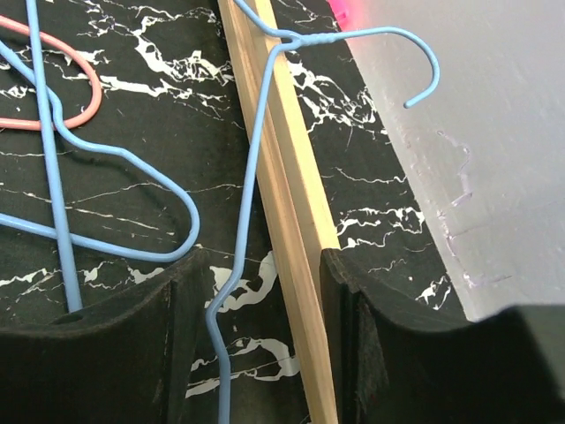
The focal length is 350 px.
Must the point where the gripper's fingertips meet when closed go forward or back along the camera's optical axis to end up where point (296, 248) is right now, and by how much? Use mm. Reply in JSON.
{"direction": "forward", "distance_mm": 25}

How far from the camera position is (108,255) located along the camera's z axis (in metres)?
0.146

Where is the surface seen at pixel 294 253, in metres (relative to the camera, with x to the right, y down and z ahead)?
(0.006, 0.019, 0.175)

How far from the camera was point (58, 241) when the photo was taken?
0.130 metres

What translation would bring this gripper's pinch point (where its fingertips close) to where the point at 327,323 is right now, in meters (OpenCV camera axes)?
(0.024, 0.023, -0.023)

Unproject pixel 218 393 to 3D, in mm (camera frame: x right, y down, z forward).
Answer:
(-28, 77, 150)

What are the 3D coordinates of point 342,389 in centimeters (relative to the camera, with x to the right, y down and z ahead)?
(1.7, 5.1, 10.1)

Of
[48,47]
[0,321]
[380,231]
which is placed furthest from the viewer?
[380,231]

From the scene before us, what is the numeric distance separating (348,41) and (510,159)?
0.196 meters

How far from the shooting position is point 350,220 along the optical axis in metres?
0.245

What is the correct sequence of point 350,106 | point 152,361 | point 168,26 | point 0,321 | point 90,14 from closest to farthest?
1. point 152,361
2. point 0,321
3. point 90,14
4. point 168,26
5. point 350,106

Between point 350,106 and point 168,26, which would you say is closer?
point 168,26

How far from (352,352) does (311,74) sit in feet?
0.823

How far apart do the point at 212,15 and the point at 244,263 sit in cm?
18.3

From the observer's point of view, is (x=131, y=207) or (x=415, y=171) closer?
(x=131, y=207)

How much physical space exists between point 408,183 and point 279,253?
0.566 ft

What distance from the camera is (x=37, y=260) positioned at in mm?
132

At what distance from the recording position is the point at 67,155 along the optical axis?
0.153 metres

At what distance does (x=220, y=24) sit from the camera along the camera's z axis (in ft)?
0.810

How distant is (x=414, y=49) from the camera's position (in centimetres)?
32.3

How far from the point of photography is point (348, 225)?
24.0 cm

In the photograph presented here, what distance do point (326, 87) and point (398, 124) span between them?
0.086 m

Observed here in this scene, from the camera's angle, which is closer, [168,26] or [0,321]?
[0,321]

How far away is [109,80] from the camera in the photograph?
17.9 cm

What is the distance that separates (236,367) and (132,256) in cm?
6.8

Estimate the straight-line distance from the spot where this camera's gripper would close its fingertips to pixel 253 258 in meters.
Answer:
0.039

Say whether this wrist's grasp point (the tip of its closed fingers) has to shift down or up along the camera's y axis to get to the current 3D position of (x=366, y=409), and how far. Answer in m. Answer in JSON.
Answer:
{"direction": "down", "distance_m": 0.028}
